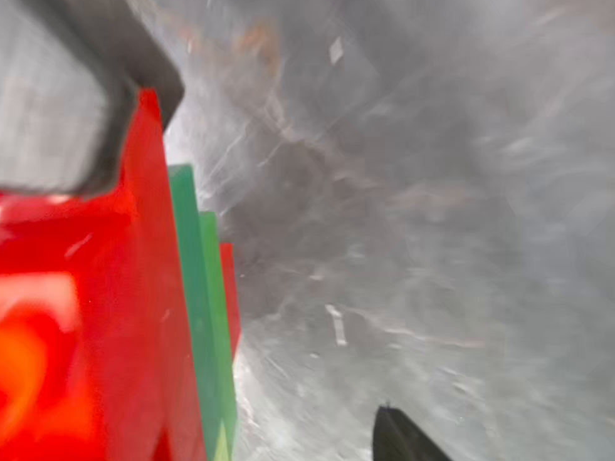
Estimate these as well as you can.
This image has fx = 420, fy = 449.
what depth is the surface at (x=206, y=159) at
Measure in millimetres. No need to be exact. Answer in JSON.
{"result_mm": 150}
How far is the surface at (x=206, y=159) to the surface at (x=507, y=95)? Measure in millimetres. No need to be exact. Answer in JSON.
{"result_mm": 100}
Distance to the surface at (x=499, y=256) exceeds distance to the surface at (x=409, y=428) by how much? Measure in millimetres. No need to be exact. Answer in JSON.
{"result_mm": 65}
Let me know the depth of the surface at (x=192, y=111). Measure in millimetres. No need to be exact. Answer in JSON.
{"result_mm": 146}
